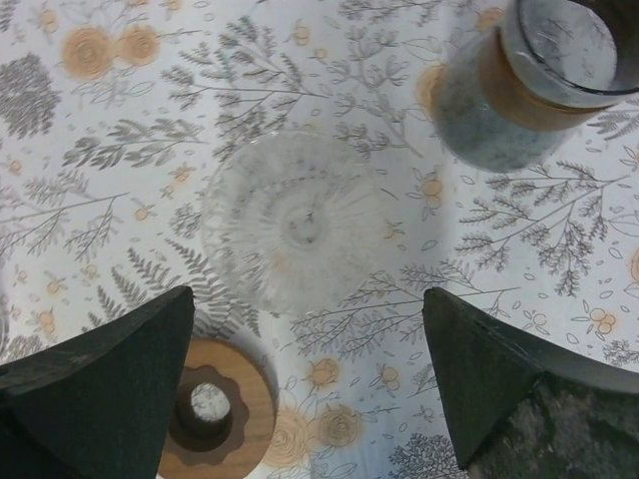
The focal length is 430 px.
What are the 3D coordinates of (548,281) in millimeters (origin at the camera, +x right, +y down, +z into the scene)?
(152, 28, 288)

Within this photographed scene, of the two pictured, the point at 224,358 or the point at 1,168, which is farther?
the point at 1,168

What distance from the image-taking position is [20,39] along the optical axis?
320 mm

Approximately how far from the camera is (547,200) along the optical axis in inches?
11.38

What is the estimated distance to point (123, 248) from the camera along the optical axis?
312mm

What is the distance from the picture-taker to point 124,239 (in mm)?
312

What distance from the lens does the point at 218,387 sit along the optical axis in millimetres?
277

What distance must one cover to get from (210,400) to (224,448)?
0.039m

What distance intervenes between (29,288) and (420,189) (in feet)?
0.974

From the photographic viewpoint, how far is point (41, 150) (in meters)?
0.318

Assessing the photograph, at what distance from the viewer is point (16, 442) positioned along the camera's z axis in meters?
0.060

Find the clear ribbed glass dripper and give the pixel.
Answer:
(296, 220)

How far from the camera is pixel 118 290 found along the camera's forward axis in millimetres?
312

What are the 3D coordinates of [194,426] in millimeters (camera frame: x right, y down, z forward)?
(-87, 130, 295)

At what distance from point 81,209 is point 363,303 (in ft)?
0.716

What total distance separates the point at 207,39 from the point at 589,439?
12.77 inches

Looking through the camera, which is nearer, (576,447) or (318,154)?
(576,447)

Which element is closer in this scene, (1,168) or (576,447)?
(576,447)
